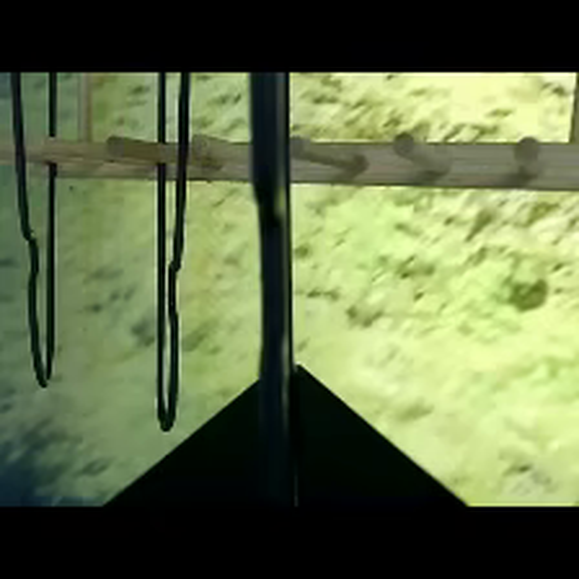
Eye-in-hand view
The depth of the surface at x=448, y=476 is 308 mm.
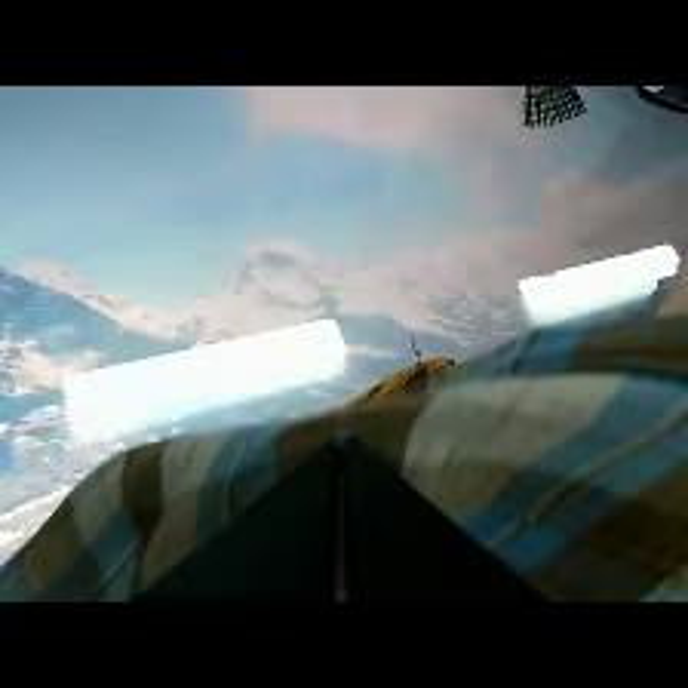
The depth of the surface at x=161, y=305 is 655 mm.
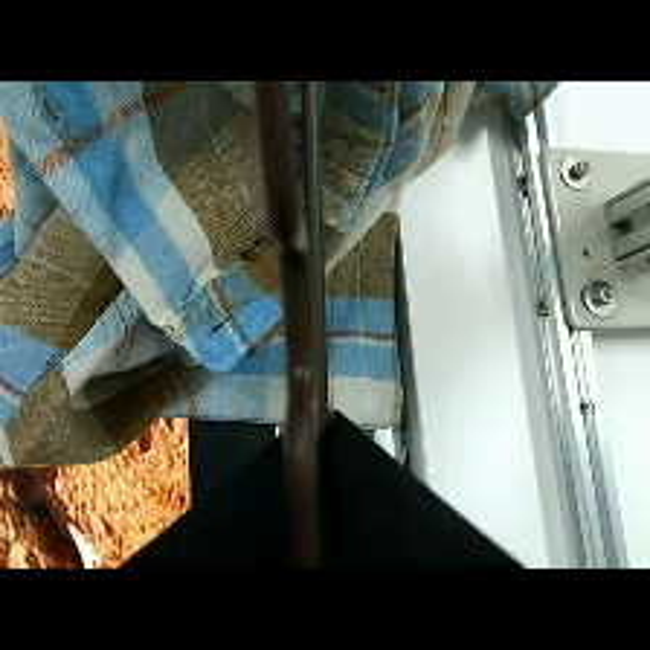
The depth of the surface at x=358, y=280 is 334 mm.
